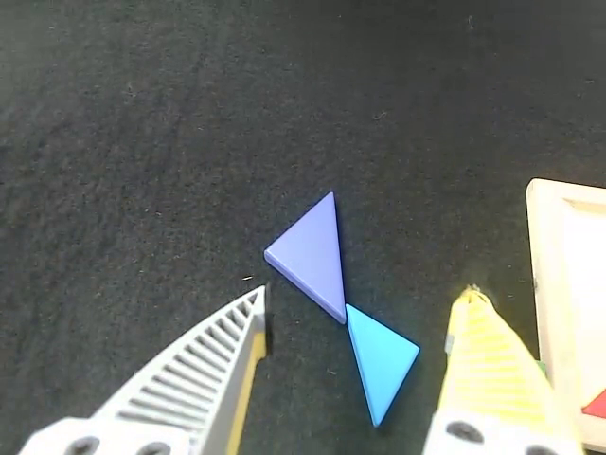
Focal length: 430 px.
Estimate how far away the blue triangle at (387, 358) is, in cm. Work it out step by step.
Real size ≈ 2.5 cm
Edge pixels: (358, 366), (419, 350)
Size in pixels = √((419 − 358)² + (366 − 350)²) = 63 px
Distance = focal length × real size ÷ size in pixels = 430 × 2.5 ÷ 63 = 17.1 cm
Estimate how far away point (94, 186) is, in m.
0.23
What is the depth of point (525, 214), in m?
0.21
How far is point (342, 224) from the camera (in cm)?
21.2
